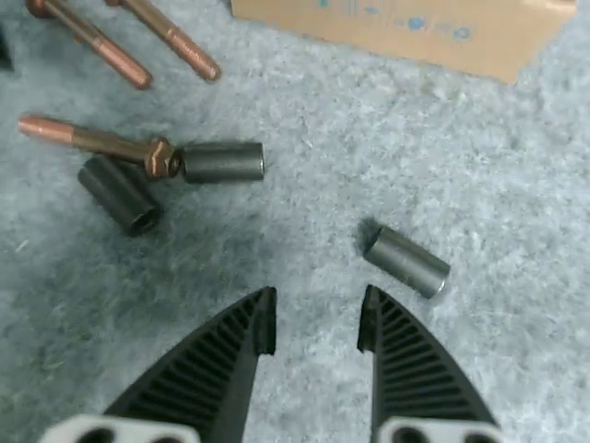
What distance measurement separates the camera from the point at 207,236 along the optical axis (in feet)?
0.609

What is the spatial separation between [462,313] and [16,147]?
215 mm

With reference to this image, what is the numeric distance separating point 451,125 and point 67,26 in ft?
0.640

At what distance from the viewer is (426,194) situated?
0.657 feet

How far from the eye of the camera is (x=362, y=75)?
21.6cm

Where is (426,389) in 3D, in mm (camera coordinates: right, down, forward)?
(25, 35, 88)

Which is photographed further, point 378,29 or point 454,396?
point 378,29

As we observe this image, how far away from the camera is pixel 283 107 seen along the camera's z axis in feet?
0.680

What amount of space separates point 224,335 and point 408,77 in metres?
0.171

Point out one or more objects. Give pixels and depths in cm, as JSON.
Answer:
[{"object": "sleeve", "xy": [222, 161], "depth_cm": 18.3}, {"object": "bolt", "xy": [92, 140], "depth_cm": 18.6}]

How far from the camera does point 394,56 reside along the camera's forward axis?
0.720ft

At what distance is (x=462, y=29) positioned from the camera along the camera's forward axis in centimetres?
19.3

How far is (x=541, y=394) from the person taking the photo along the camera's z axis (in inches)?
6.91

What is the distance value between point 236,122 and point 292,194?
0.046 meters

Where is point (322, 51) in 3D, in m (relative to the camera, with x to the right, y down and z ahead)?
(0.008, -0.089, 0.218)

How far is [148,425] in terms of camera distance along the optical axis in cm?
7.3

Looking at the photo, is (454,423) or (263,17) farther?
(263,17)

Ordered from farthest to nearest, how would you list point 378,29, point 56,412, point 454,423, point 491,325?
point 378,29, point 491,325, point 56,412, point 454,423
